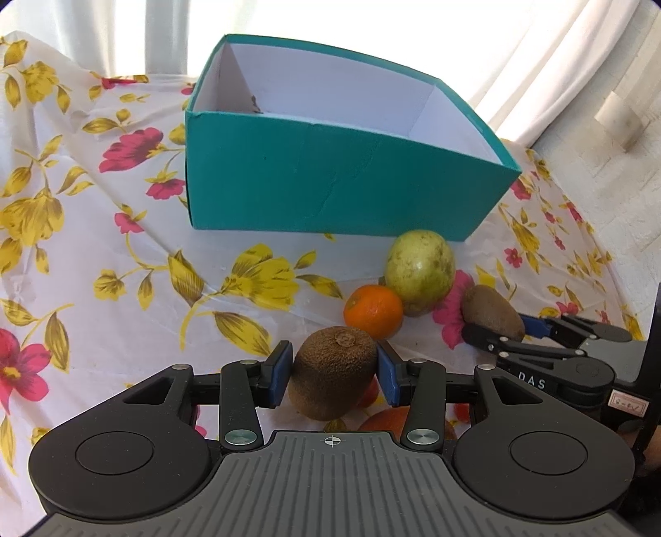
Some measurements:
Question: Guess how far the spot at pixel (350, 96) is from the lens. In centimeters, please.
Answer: Its depth is about 35.6 centimeters.

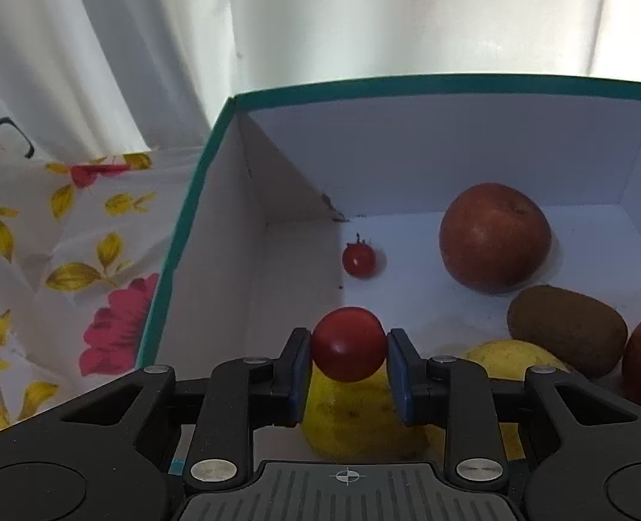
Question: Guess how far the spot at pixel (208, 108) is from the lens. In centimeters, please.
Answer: Its depth is about 37.3 centimeters.

